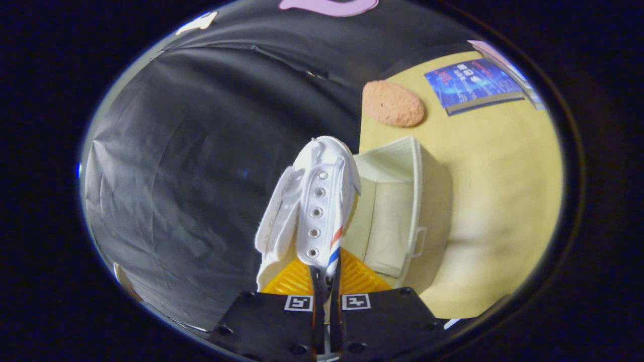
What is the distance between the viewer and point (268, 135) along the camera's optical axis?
542 mm

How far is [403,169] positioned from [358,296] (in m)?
0.26

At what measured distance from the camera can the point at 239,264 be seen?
0.47 metres

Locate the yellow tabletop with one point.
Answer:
(492, 201)

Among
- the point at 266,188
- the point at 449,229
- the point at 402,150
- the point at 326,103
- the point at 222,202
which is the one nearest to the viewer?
the point at 402,150

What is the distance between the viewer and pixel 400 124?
0.33 metres

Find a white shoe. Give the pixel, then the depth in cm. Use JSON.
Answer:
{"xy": [314, 201], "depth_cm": 11.9}

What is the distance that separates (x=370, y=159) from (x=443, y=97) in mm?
254

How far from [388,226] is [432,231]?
187 millimetres

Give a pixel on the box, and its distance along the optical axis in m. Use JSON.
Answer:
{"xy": [402, 211], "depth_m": 0.328}

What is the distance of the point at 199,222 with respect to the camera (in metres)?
0.41

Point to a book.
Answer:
(473, 85)

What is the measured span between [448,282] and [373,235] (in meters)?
0.23

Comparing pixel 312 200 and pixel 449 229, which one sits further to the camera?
pixel 449 229

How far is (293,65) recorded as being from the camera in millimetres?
523

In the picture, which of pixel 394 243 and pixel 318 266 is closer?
pixel 318 266

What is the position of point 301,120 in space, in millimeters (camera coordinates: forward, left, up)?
(608, 100, 307)

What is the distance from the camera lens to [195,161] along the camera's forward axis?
0.41 metres

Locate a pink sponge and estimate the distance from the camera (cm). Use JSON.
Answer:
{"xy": [394, 104], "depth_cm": 30.3}

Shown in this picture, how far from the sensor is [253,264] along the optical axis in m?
0.49

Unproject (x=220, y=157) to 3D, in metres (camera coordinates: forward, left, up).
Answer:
(0.460, 0.353, 0.116)

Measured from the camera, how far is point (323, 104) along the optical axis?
62.1 centimetres
